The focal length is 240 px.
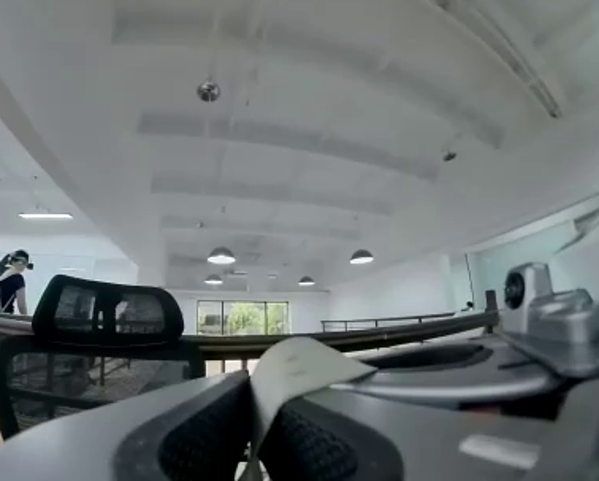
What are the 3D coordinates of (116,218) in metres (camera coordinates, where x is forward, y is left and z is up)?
(2.727, 2.544, 0.352)

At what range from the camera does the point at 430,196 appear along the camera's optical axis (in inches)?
211.90

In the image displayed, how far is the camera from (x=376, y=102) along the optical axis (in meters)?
3.165

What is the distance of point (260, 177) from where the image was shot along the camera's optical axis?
4422 mm

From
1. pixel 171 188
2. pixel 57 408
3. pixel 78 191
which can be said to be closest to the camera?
pixel 57 408

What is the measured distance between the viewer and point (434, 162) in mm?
4492

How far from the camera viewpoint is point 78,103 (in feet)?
4.386

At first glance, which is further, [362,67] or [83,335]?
[362,67]

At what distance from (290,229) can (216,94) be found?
4266 mm

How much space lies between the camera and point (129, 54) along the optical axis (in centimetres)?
181.1

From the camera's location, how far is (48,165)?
120.6 cm

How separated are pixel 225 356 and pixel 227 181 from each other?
4182 millimetres

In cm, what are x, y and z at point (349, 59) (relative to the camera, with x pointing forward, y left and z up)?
(250.1, -67.1, 209.7)

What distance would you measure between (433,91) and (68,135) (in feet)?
13.949

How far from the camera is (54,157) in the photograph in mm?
1182

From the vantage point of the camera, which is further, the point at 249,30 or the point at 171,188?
the point at 171,188

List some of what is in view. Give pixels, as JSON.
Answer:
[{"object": "white bag strap", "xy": [301, 362]}]

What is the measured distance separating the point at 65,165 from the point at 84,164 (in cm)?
35.5
